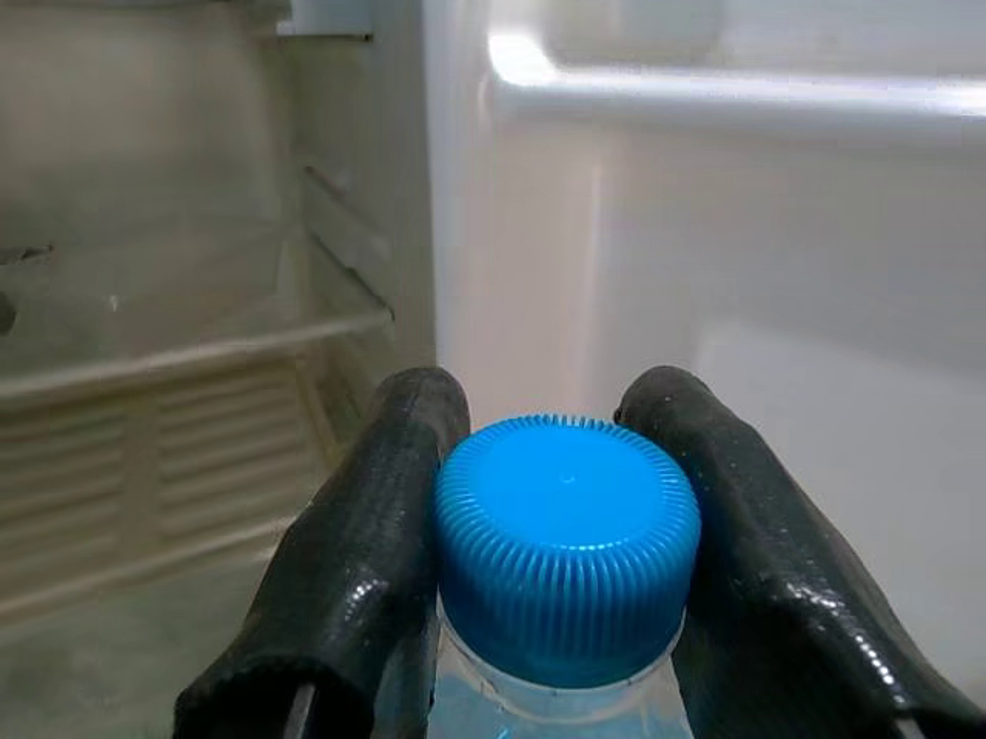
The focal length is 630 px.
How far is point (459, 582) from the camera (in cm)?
6.5
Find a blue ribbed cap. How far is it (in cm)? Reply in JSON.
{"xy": [566, 514], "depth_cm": 6.5}
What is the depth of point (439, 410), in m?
0.085
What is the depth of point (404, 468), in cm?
7.0
